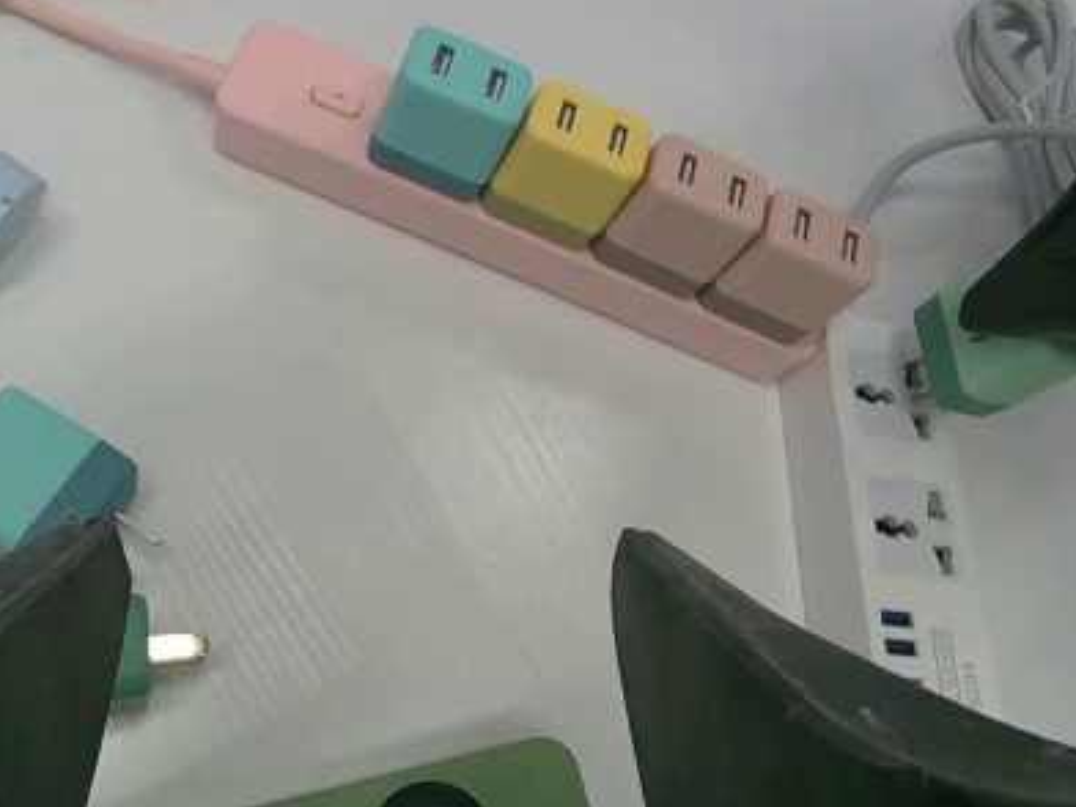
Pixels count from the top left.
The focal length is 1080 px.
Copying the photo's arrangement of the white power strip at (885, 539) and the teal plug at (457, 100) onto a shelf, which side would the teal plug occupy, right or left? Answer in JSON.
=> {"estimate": "left"}
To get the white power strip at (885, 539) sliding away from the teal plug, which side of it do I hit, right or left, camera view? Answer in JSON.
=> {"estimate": "left"}
